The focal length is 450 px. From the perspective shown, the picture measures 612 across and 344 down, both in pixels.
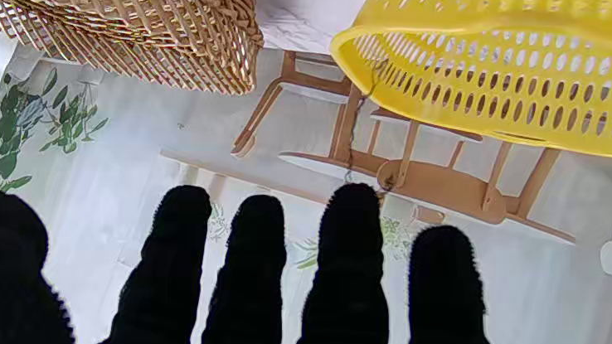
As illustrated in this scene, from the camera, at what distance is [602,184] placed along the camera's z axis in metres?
0.692

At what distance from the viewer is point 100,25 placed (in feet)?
1.529

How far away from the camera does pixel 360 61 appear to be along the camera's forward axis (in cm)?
25.4

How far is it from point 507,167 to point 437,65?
0.451 metres

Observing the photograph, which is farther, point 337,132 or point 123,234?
point 123,234

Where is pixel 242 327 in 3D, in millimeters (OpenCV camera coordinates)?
(-16, 38, 109)

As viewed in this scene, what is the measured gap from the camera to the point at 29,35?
44.7cm

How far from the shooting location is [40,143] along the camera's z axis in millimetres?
914

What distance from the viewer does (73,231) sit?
0.831m

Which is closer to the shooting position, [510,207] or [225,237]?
[510,207]

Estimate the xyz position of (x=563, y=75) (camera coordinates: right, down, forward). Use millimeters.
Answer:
(142, -54, 286)

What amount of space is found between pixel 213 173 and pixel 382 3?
626 millimetres

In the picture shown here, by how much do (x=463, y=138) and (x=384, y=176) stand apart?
12.4 cm

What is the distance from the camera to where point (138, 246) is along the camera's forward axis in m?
0.782

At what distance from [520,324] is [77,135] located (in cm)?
83.8

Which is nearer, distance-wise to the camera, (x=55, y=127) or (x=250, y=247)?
(x=250, y=247)

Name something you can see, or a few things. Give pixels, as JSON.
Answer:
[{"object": "yellow plastic basket", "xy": [563, 43]}]

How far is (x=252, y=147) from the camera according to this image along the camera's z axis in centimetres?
77.5
